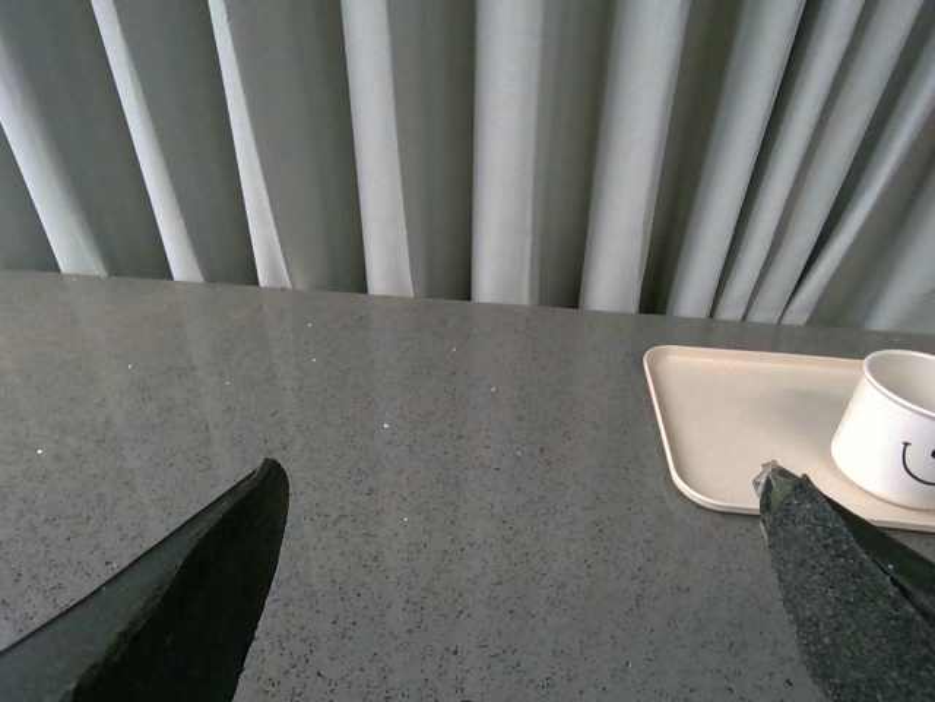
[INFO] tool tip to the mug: 42.9 centimetres.
